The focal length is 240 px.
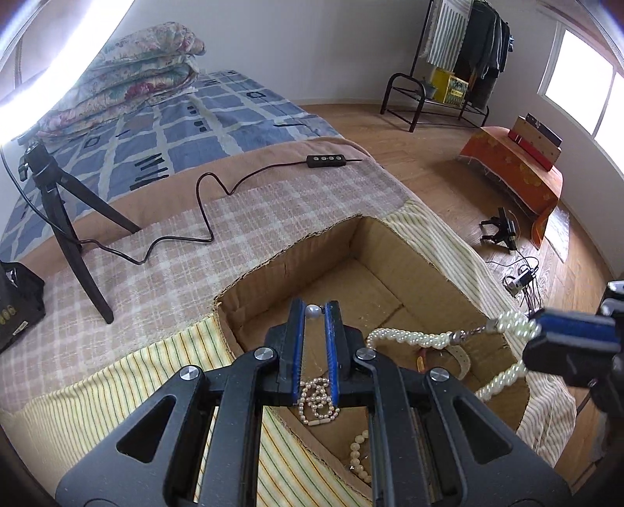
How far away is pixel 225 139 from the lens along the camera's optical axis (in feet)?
1.486

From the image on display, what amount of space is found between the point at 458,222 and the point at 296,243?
0.947 m

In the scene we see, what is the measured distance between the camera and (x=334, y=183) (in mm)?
361

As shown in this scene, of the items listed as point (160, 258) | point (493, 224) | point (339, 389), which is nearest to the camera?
point (339, 389)

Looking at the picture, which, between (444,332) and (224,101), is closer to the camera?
(444,332)

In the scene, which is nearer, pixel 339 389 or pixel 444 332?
pixel 339 389

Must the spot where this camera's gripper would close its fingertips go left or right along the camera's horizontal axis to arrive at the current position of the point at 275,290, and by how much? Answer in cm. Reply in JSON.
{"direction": "left", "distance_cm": 3.3}

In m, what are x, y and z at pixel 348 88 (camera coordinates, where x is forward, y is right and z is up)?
(1.540, 0.269, 1.206)

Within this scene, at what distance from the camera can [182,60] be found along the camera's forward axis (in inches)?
21.90

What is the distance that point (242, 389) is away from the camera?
0.060m

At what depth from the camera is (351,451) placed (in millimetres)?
142

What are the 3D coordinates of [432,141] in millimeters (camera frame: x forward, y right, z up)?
(1422, 837, 734)

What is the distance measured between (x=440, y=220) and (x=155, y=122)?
0.752m

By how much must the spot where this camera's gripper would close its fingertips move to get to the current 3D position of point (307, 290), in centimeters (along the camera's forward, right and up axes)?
(10.2, -0.5, -0.8)

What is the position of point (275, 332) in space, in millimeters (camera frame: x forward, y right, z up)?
(96, -16, -36)

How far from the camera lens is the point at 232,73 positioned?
928mm

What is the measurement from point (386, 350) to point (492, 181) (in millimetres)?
1541

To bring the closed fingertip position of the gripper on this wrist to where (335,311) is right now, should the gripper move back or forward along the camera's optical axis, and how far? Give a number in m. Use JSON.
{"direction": "back", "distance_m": 0.023}

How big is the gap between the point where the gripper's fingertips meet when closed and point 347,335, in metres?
0.041

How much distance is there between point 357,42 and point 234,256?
1800 mm

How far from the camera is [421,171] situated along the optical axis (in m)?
1.106

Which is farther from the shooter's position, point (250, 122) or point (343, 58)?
point (343, 58)

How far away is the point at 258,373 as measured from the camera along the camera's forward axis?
69mm

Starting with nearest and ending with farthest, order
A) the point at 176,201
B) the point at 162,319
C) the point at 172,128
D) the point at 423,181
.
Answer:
1. the point at 162,319
2. the point at 176,201
3. the point at 172,128
4. the point at 423,181

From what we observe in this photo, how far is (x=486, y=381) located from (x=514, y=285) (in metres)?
0.783

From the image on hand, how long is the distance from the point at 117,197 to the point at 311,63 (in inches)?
59.67

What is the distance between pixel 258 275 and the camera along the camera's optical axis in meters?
0.179
